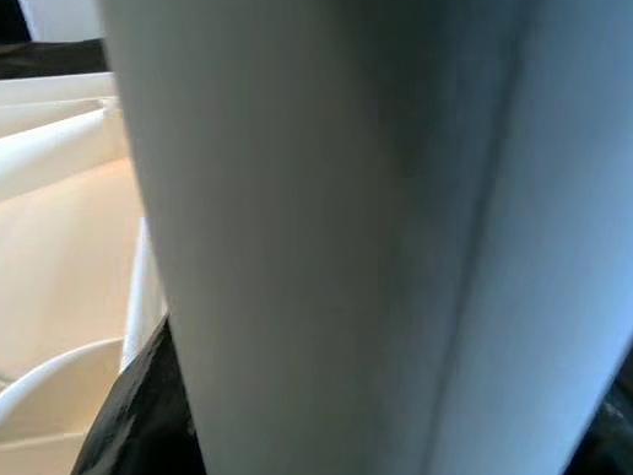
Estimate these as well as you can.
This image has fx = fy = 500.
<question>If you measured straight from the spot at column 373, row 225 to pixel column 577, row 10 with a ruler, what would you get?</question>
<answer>About 2.4 cm</answer>
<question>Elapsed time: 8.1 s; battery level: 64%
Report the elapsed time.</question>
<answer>8.1 s</answer>
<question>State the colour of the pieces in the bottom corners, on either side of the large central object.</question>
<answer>They are black.</answer>
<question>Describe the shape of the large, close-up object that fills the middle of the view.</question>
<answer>It has a rounded, roughly cylindrical shape.</answer>
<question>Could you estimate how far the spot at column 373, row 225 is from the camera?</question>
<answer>About 4.7 cm</answer>
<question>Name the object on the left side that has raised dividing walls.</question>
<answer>A divided plastic tray or bin</answer>
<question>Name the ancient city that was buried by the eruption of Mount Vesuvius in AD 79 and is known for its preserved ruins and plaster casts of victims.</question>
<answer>Pompeii</answer>
